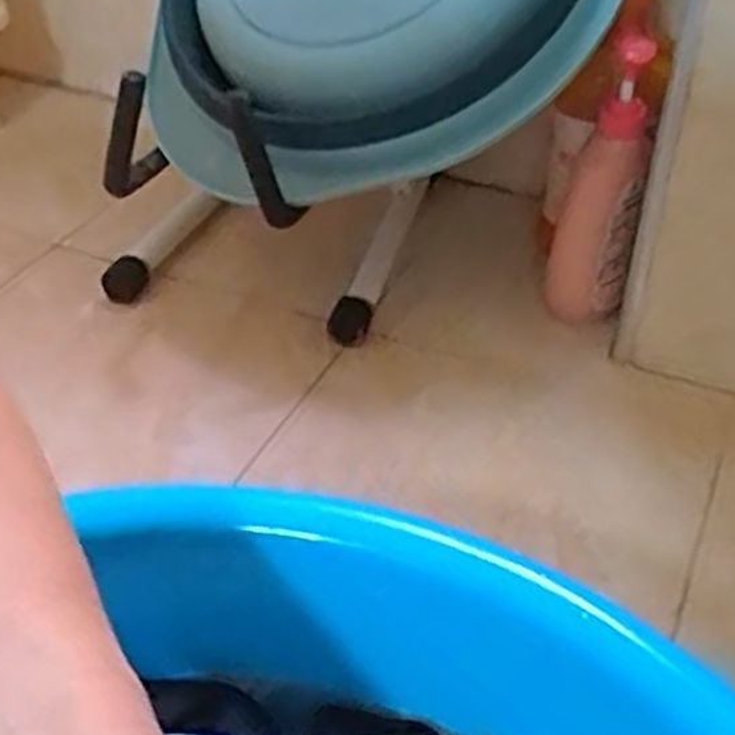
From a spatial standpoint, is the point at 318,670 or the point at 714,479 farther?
the point at 714,479

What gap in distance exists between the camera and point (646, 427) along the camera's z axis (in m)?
0.729

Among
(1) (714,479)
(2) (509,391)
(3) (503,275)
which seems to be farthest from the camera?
(3) (503,275)

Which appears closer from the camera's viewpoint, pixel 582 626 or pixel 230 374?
pixel 582 626

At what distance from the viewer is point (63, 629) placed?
0.281 meters

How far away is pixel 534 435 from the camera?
734 millimetres

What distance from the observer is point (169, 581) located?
17.34 inches

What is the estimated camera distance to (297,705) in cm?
44.4

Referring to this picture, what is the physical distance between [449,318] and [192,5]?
0.314 m

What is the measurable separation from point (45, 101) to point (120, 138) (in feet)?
1.636

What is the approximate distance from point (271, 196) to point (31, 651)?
17.74 inches

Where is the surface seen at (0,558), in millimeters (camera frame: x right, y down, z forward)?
(-101, 53, 277)

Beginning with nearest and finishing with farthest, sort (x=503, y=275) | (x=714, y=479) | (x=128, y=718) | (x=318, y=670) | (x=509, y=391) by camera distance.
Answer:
(x=128, y=718) → (x=318, y=670) → (x=714, y=479) → (x=509, y=391) → (x=503, y=275)

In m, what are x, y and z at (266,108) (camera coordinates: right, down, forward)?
(-0.070, -0.181, 0.697)

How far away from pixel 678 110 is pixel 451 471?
28.8 centimetres

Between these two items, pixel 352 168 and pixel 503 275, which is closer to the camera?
pixel 352 168

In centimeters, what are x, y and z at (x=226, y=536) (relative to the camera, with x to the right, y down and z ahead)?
(-6.0, 7.2, 42.2)

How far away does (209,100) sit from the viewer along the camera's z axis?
710 mm

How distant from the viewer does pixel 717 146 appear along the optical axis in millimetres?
650

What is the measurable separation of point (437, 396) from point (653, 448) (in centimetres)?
16.5

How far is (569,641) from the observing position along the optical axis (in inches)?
14.47

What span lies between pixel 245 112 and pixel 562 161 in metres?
0.289

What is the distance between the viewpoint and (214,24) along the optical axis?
74.9 cm
